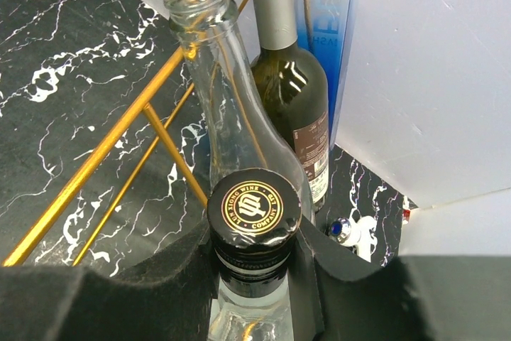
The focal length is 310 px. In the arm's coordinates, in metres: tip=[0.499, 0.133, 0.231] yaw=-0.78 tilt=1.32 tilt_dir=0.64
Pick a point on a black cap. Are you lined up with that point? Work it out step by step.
Black cap: at (255, 213)
Going straight down, the gripper lands at: (154, 263)
Error right in the image ≈ -0.023 m (measured parallel to the ground, though from here the point appears right of the landing spot)
Error up in the image ≈ -0.013 m (measured parallel to the ground, though from here the point appears above the landing spot)
Image right, in the arm's axes = (cos(yaw), sin(yaw)) = (cos(-0.78), sin(-0.78)) = (0.711, -0.703)
Image up, in the arm's axes = (-sin(yaw), cos(yaw)) = (0.703, 0.711)
Move = error right * image right + error up * image up = -0.023 * (0.711, -0.703) + (-0.013) * (0.703, 0.711) = (-0.025, 0.007) m
Target = tip + move = (0.499, 0.133) + (-0.025, 0.007) = (0.474, 0.140) m
Length of the move = sqrt((-0.025)^2 + 0.007^2) = 0.026 m
Lined up (within 0.02 m)? 0.026 >= 0.02, so no
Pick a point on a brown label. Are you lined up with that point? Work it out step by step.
Brown label: at (311, 143)
Going straight down, the gripper lands at: (154, 263)
Error right in the image ≈ 0.096 m
Error up in the image ≈ 0.094 m
Image right, in the arm's axes = (cos(yaw), sin(yaw)) = (cos(-0.78), sin(-0.78)) = (0.711, -0.703)
Image up, in the arm's axes = (-sin(yaw), cos(yaw)) = (0.703, 0.711)
Move = error right * image right + error up * image up = 0.096 * (0.711, -0.703) + 0.094 * (0.703, 0.711) = (0.134, -0.001) m
Target = tip + move = (0.499, 0.133) + (0.134, -0.001) = (0.633, 0.132) m
Length of the move = sqrt(0.134^2 + (-0.001)^2) = 0.134 m
Lined up (within 0.02 m)? 0.134 >= 0.02, so no
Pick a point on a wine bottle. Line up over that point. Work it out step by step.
Wine bottle: at (290, 78)
Going straight down, the gripper lands at: (154, 263)
Error right in the image ≈ 0.050 m
Error up in the image ≈ 0.126 m
Image right, in the arm's axes = (cos(yaw), sin(yaw)) = (cos(-0.78), sin(-0.78)) = (0.711, -0.703)
Image up, in the arm's axes = (-sin(yaw), cos(yaw)) = (0.703, 0.711)
Move = error right * image right + error up * image up = 0.050 * (0.711, -0.703) + 0.126 * (0.703, 0.711) = (0.124, 0.054) m
Target = tip + move = (0.499, 0.133) + (0.124, 0.054) = (0.623, 0.187) m
Length of the move = sqrt(0.124^2 + 0.054^2) = 0.135 m
Lined up before moving (within 0.02 m)? 0.135 >= 0.02, so no
